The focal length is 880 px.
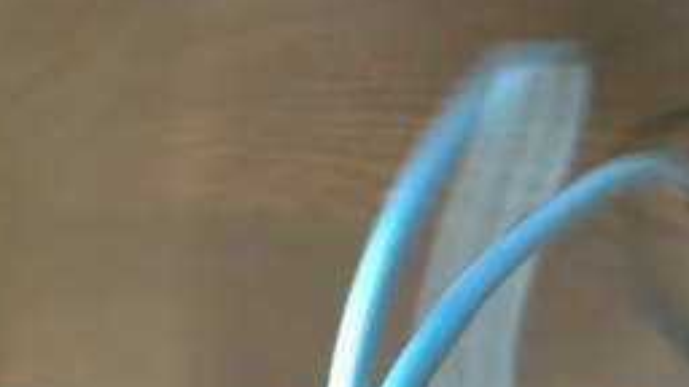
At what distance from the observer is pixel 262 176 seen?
25.77 inches

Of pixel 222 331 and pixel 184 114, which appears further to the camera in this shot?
pixel 184 114

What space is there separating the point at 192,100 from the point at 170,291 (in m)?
0.16

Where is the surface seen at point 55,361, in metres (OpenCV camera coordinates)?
(-0.293, 0.170, 0.875)

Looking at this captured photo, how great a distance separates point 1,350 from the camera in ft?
3.20

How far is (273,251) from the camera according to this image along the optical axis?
2.076 ft

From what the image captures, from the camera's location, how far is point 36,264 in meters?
0.94

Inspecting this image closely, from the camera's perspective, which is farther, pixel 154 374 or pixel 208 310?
pixel 154 374

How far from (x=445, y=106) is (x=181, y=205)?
11.58 inches

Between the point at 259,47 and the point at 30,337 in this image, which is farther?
the point at 30,337

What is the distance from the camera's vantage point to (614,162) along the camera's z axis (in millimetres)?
438

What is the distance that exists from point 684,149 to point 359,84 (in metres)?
0.23

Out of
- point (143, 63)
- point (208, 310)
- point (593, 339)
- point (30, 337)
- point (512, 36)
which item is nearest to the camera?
point (593, 339)

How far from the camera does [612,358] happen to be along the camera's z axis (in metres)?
0.43

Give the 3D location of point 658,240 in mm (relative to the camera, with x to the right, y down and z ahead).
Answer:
(147, 22, 419)

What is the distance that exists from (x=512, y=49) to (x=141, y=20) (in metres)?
0.45

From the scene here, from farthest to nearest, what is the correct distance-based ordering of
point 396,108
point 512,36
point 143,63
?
point 143,63
point 396,108
point 512,36

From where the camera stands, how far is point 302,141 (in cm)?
62.4

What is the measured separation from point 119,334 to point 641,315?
0.50 m

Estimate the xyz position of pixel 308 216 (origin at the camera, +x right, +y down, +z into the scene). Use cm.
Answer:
(-2.6, 1.5, 60.9)

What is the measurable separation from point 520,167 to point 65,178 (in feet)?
1.91

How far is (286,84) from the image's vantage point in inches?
25.39

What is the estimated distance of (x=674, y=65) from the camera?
16.64 inches
